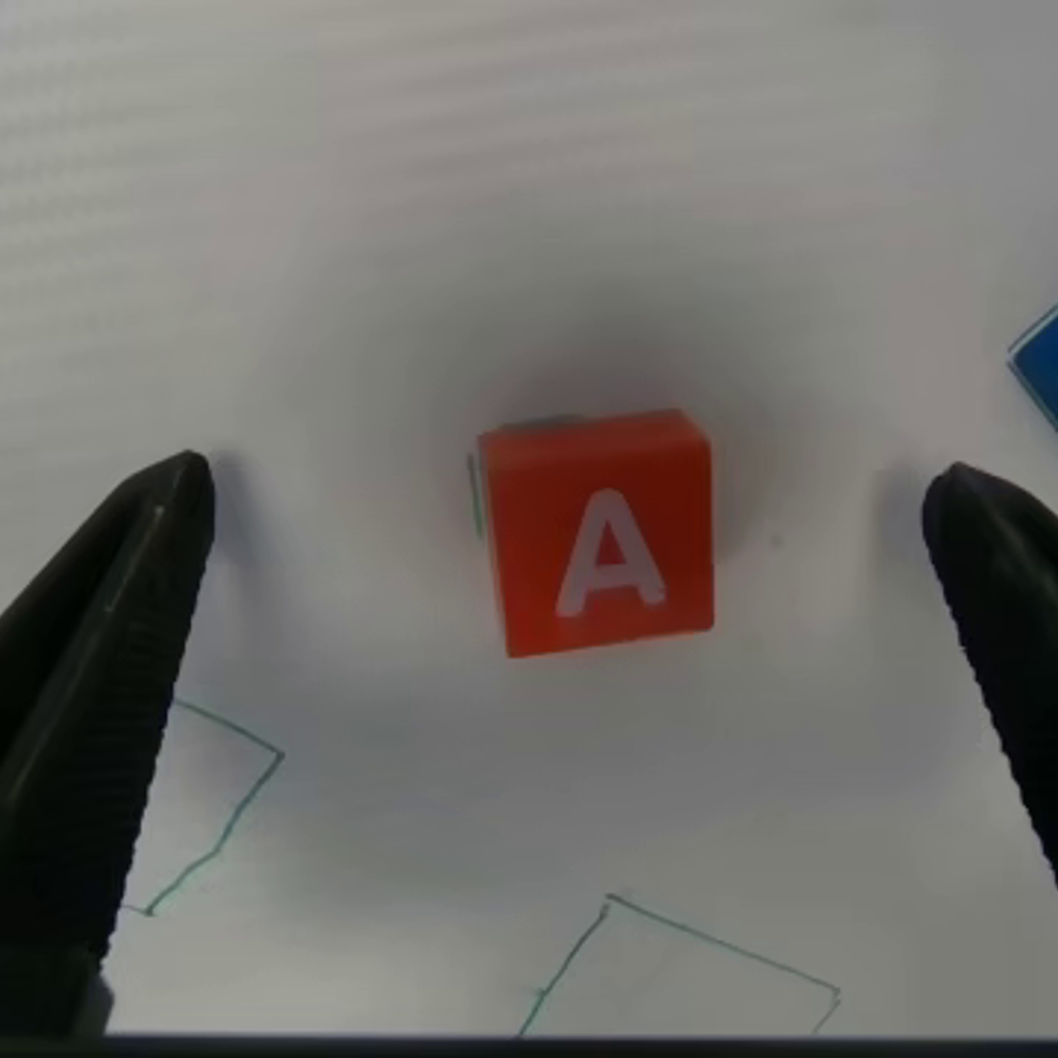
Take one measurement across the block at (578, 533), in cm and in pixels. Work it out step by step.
Physical size ~ 2.9 cm
Opposite edges: (492, 545), (710, 516)
Size in the image = sqrt((710 - 492)**2 + (545 - 516)**2) = 220 px
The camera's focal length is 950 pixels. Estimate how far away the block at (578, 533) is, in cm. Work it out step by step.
Distance from the camera = focal length * physical size / size in the image = 950 * 2.9 / 220 = 12.5 cm
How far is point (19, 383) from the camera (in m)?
0.126
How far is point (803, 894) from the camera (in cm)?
17.5
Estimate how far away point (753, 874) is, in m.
0.172
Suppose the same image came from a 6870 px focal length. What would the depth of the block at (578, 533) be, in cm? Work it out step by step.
Distance from the camera = focal length * physical size / size in the image = 6870 * 2.9 / 220 = 90.6 cm
